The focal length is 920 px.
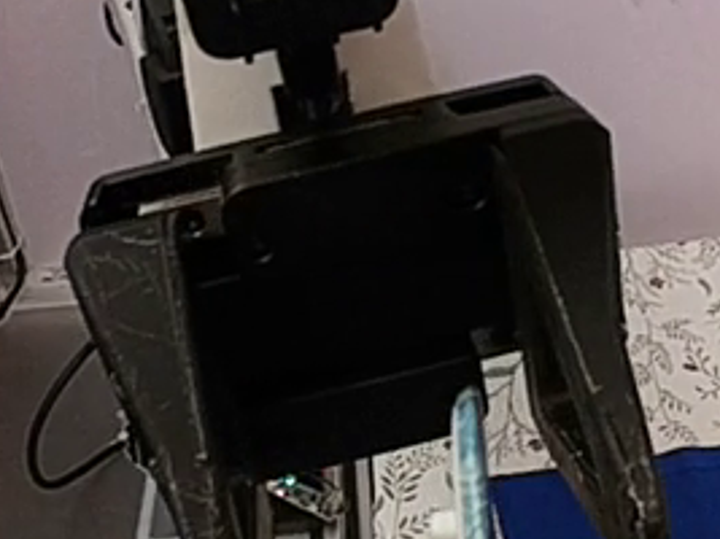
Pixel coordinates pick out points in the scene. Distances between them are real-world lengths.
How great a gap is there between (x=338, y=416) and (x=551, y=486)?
0.393 m

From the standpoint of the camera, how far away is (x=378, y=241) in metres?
0.172

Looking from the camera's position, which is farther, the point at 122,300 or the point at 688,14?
the point at 688,14

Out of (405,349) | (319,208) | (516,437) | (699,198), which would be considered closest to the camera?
(319,208)

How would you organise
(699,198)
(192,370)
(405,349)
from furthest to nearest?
1. (699,198)
2. (405,349)
3. (192,370)

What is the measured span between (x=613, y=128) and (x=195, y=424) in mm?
679

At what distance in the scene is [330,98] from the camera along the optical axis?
20.9 cm

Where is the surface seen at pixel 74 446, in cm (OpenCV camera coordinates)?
(-20.2, 12.4, 62.1)

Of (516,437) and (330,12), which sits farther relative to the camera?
(516,437)

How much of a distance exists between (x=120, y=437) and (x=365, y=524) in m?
0.187

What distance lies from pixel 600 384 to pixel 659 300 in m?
0.589

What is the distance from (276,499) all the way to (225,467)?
447 mm

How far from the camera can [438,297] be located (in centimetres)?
18.4

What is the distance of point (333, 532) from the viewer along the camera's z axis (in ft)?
1.777

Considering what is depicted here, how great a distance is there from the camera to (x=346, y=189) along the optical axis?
0.542 feet

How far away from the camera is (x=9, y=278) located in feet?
2.565

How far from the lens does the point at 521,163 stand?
0.155m

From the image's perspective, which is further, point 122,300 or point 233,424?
point 233,424

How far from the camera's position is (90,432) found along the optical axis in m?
0.634

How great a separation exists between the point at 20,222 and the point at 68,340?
0.130 m

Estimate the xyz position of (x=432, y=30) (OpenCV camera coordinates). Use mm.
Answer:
(55, -186, 700)

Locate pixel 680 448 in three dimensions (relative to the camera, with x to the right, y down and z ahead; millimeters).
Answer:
(202, 117, 554)

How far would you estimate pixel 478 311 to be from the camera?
0.187m
